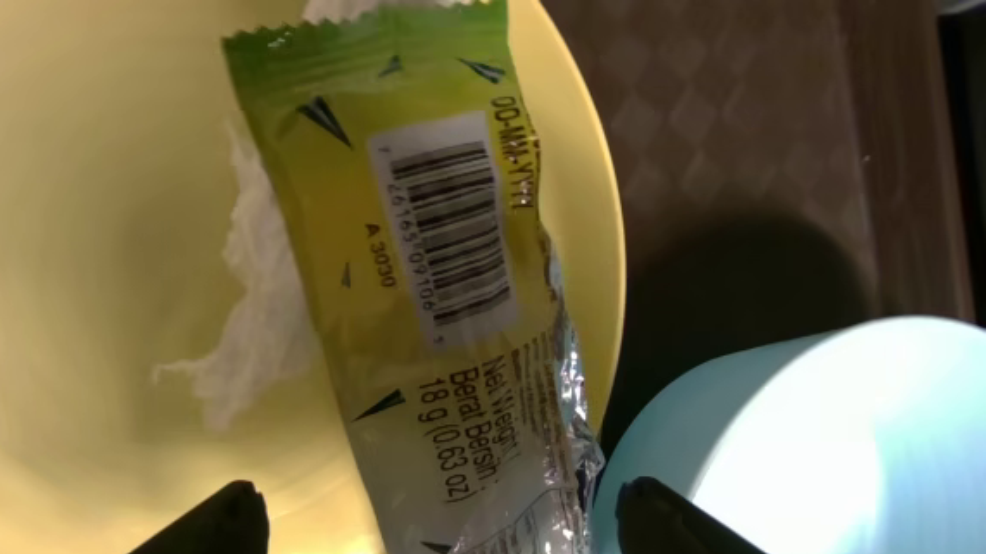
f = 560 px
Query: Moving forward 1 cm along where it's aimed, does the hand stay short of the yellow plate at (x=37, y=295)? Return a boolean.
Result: true
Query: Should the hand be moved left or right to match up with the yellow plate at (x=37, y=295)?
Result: left
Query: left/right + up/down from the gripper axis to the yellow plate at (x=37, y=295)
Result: 81 mm left; 25 mm up
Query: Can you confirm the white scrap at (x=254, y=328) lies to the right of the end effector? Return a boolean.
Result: false
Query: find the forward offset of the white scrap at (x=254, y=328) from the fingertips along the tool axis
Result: 40 mm
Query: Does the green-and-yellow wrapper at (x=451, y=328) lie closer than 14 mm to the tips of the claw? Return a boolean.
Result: false
